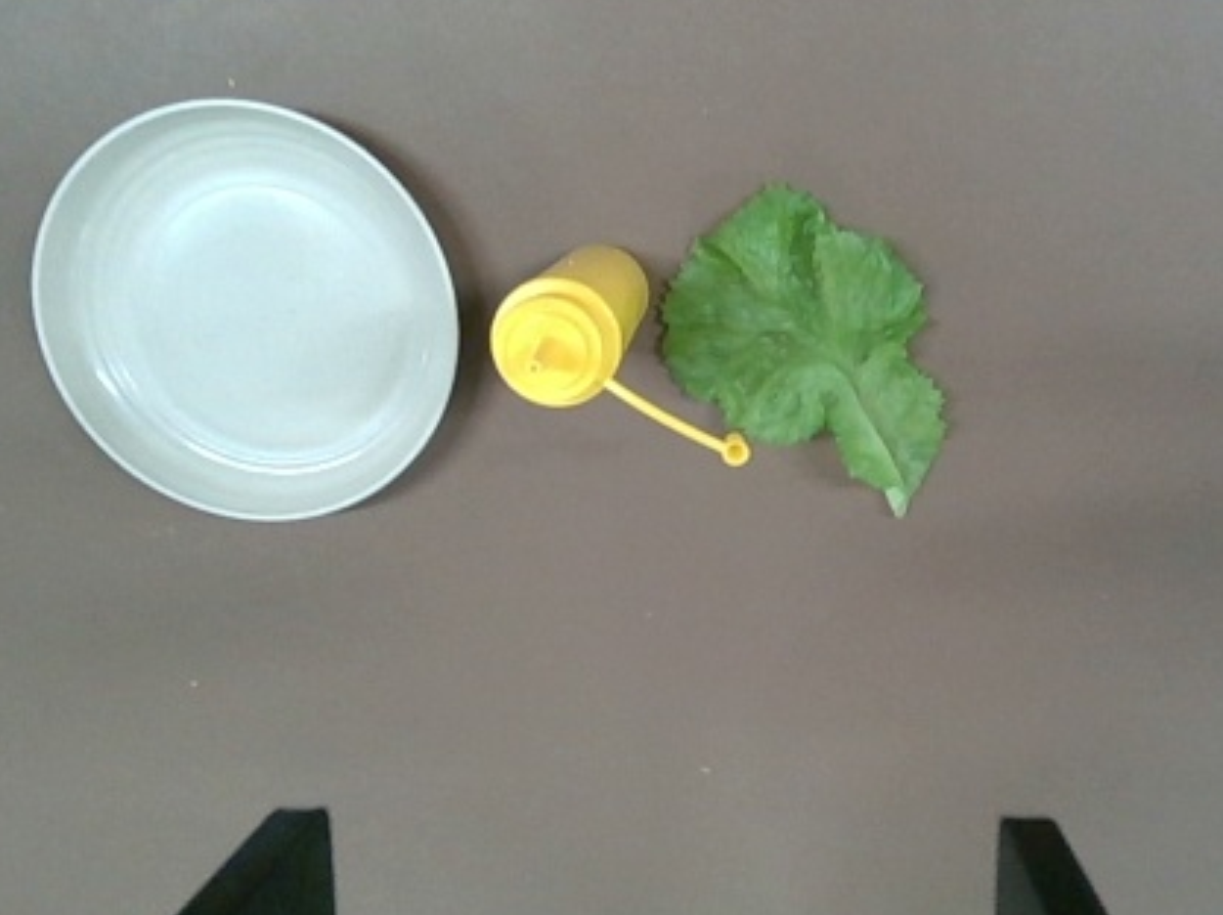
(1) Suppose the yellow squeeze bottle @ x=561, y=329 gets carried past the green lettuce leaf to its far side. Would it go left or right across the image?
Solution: right
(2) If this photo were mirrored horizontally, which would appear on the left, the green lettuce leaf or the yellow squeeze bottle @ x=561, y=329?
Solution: the green lettuce leaf
